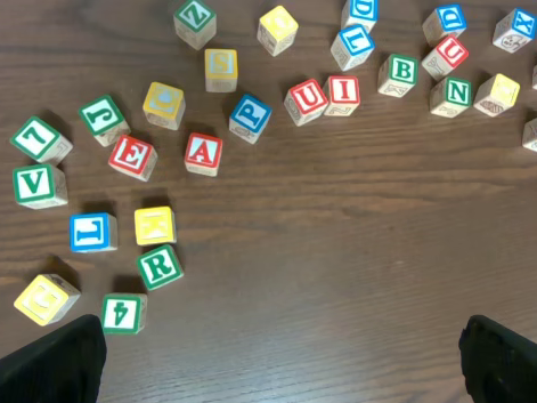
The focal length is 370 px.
1. In this gripper-camera view, which is farther from the fingertips: the yellow-faced cube at [164, 104] or the yellow cube at [154, 218]?
(A) the yellow-faced cube (B) the yellow cube
(A) the yellow-faced cube
2. Is the green-framed cube at [100, 114] more than 0.2 m from the gripper's fingertips in a straight line?
(A) Yes (B) No
(A) Yes
